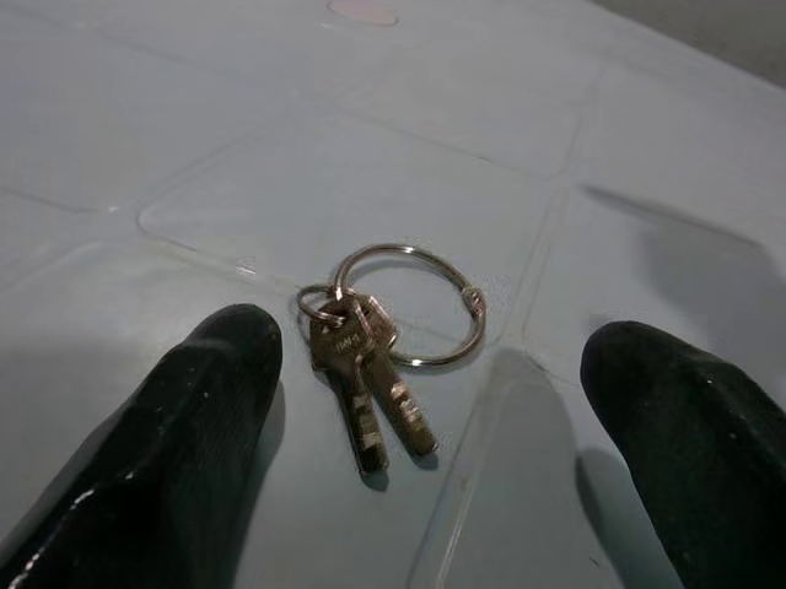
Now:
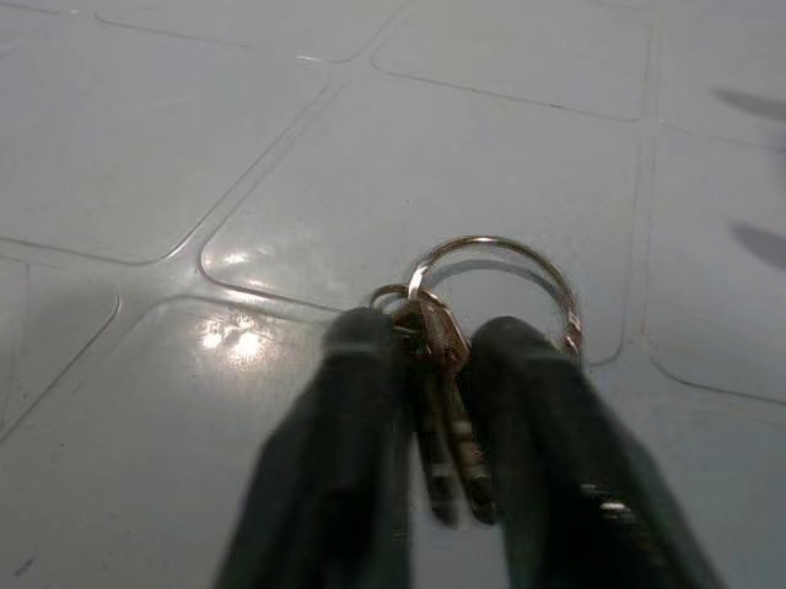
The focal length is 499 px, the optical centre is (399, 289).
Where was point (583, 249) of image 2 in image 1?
[485, 261]
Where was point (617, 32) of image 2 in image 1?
[553, 115]
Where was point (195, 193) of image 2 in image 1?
[149, 167]
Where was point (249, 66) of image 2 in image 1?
[225, 86]
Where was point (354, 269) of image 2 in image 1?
[276, 243]
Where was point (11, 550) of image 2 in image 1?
out of view
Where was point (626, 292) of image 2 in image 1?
[515, 298]
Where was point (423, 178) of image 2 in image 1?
[356, 189]
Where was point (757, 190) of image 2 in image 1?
[647, 244]
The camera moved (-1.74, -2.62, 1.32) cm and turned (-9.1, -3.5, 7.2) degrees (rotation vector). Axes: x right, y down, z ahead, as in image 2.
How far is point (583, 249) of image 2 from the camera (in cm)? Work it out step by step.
Match in image 1: (485, 261)
Lens distortion: small
Corrected for the turn = (485, 261) rotated by (9.1, 3.5, -7.2) degrees = (510, 166)
Shift in y = 166 - 249 = -83 px
Pixels from centre = 166 - 289 = -123 px
Depth = (focal length × move down - pixels from centre × move ahead) / shift = (499 × (-2.62) - (-123) × 1.32) / (-83) = (-1307.38 - (-162.36)) / (-83) = -1145.02 / (-83) = 13.8 cm
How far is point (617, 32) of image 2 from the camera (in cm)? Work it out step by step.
Match in image 1: (553, 115)
Lens distortion: small
Corrected for the turn = (553, 115) rotated by (9.1, 3.5, -7.2) degrees = (570, -7)
Shift in x = 570 - 617 = -47 px
Pixels from centre = 570 - 399 = 171 px
Depth = (focal length × move right - pixels from centre × move ahead) / shift = (499 × (-1.74) - 171 × 1.32) / (-47) = (-868.26 - 225.72) / (-47) = -1093.98 / (-47) = 23.3 cm
